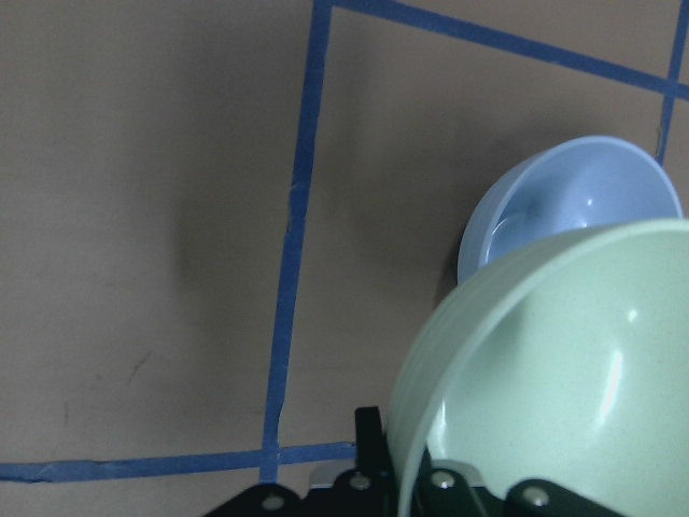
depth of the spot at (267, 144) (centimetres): 25.0
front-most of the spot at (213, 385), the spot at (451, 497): spot at (451, 497)
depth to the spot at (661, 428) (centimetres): 17.7
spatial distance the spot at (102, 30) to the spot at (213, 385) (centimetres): 17.5
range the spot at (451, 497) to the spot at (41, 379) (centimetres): 20.7
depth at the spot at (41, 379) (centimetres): 23.2
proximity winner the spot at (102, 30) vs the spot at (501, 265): spot at (501, 265)
